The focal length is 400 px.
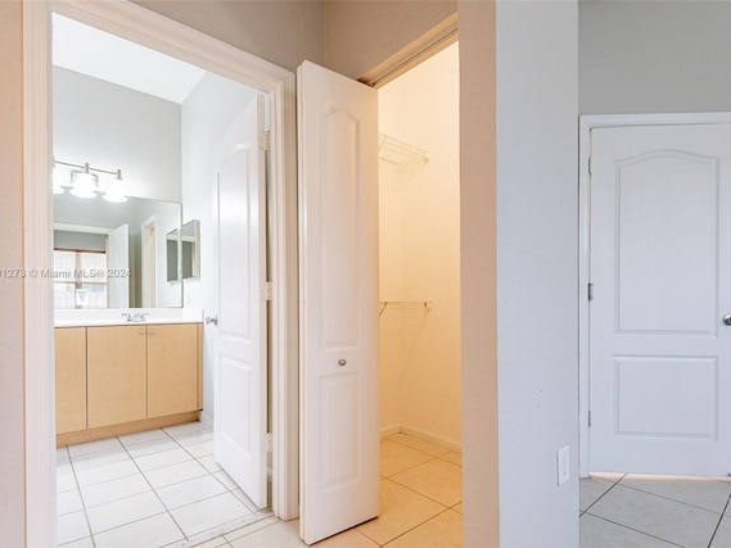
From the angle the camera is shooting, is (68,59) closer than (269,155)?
No

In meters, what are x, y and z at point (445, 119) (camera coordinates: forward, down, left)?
(2.88, -1.11, -0.58)

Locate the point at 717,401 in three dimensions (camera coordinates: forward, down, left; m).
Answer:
(2.21, 0.72, -1.99)

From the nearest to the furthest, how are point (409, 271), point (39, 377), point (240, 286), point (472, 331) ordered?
point (472, 331) → point (39, 377) → point (240, 286) → point (409, 271)

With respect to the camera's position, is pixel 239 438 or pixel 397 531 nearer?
pixel 397 531

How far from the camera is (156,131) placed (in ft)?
12.3

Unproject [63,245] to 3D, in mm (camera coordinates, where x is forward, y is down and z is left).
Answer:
(3194, -218, 2329)

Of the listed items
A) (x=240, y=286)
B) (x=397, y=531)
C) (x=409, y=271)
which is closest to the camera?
(x=397, y=531)

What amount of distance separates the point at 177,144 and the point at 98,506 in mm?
3000

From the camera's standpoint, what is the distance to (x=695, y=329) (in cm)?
223

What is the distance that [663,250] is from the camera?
7.45 feet

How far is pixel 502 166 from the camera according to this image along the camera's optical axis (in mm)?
1081

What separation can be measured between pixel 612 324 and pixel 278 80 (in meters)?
2.26

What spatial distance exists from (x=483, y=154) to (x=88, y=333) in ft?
9.94

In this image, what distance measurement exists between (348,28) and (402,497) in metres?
2.40

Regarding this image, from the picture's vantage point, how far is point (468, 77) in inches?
44.8

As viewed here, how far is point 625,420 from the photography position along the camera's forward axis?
2.32 m

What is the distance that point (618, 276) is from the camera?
91.5 inches

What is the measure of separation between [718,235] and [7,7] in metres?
3.30

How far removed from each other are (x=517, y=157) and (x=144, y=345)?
3.06 metres

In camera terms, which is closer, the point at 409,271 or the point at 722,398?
the point at 722,398

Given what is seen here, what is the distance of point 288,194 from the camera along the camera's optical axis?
1942mm

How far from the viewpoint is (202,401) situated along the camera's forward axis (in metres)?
3.41
